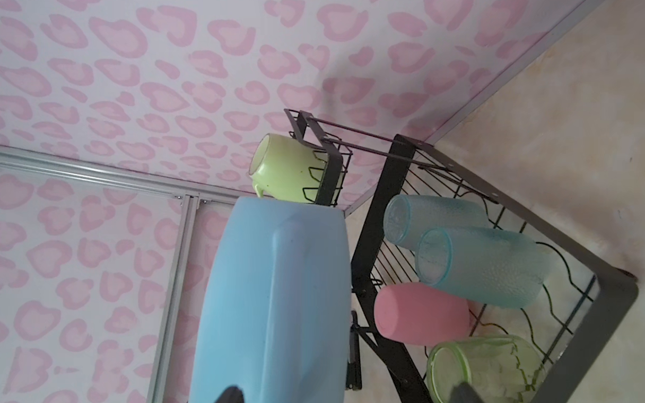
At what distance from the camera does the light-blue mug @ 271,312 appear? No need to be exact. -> Roughly 139 mm
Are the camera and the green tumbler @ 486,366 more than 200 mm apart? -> Yes
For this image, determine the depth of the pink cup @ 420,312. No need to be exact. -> Roughly 425 mm
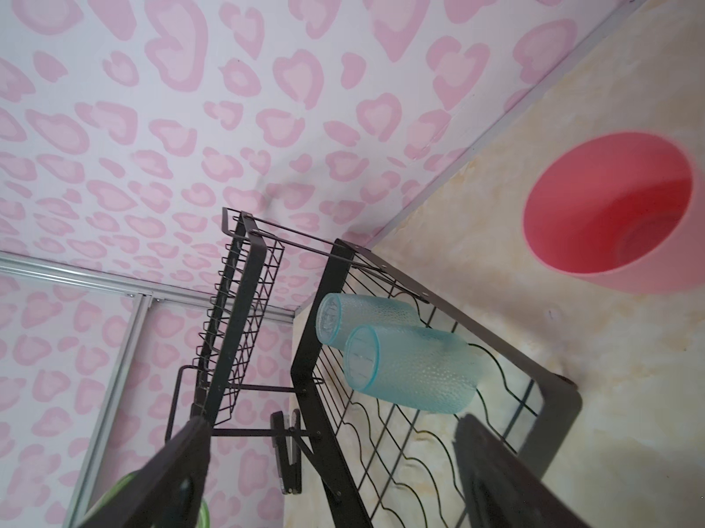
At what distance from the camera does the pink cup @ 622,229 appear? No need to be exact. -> Roughly 242 mm
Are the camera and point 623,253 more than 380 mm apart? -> No
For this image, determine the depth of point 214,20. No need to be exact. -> Roughly 298 mm
